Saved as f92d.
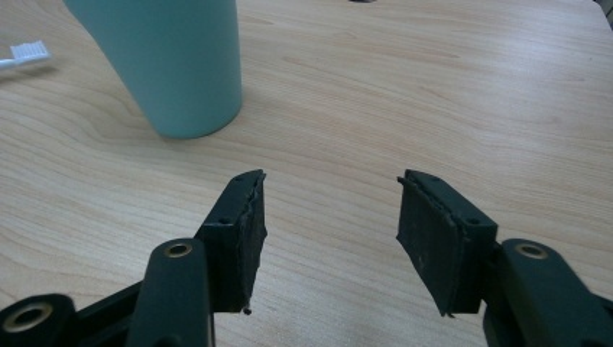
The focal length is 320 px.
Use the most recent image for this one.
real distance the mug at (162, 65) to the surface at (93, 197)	0.085 m
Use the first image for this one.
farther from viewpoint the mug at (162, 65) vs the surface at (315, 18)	The surface at (315, 18)
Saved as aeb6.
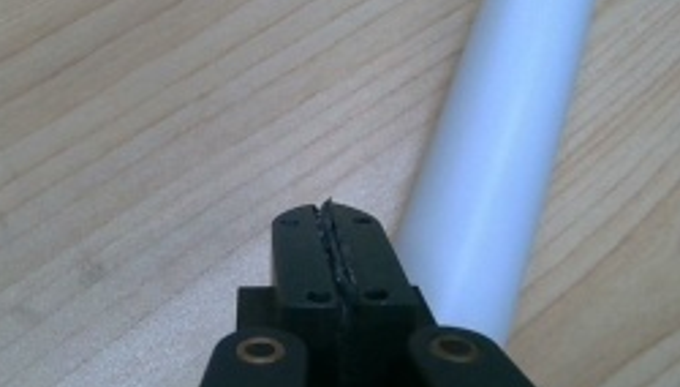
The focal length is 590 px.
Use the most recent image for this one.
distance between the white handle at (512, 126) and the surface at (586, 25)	0.039 m
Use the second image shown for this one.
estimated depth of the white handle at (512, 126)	0.128 m
